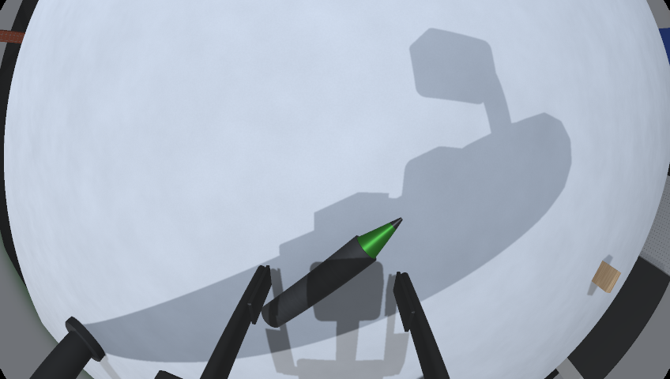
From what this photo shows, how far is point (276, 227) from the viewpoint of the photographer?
12.6 centimetres

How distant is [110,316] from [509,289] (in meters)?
0.411

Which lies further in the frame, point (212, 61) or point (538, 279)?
point (538, 279)

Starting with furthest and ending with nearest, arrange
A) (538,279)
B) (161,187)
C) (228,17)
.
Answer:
(538,279) → (161,187) → (228,17)

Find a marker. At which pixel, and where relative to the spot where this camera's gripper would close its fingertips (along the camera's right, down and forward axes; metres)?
(329, 275), offset (-0.002, -0.002, 0.002)

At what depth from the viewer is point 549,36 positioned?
0.095 meters

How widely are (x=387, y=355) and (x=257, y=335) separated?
10.6cm

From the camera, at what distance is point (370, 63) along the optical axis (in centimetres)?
10.5

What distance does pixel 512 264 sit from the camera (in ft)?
0.458

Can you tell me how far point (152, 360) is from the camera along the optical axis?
0.173m

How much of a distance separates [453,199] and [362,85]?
81 millimetres

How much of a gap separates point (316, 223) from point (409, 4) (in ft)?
0.434

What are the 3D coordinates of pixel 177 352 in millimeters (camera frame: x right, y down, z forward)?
(-162, 167, 163)

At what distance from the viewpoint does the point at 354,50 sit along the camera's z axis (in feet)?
0.338

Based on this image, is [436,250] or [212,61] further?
[436,250]

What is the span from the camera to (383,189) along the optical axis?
4.80 inches

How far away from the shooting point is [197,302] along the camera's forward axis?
142mm

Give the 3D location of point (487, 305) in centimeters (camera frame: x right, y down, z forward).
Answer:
(12.4, 9.5, 14.9)
